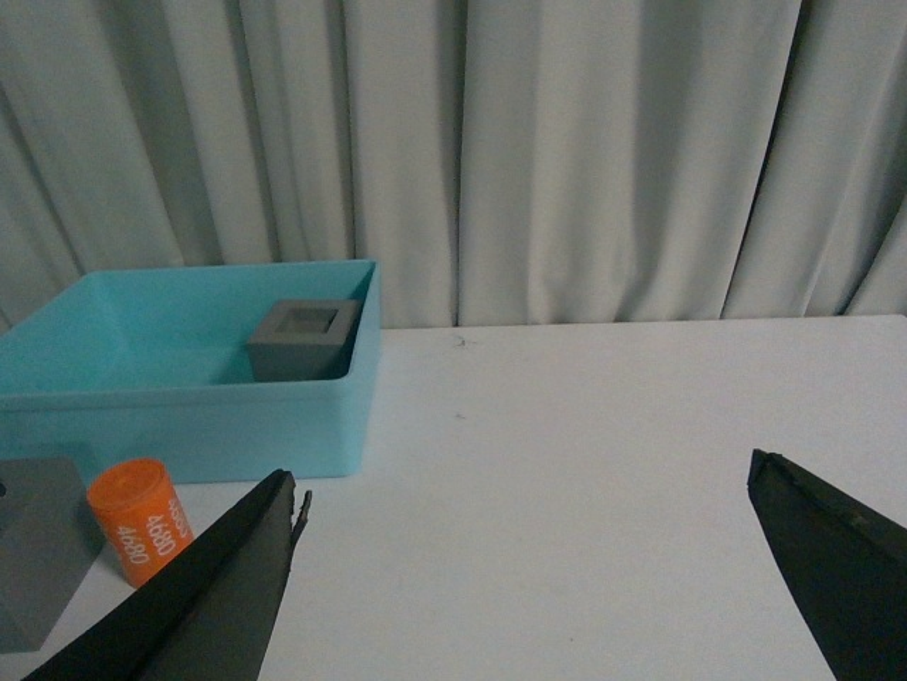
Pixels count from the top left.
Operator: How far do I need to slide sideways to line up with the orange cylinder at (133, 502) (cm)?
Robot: 20.8 cm left.
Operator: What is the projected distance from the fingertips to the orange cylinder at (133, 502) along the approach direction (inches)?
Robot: 7.0 in.
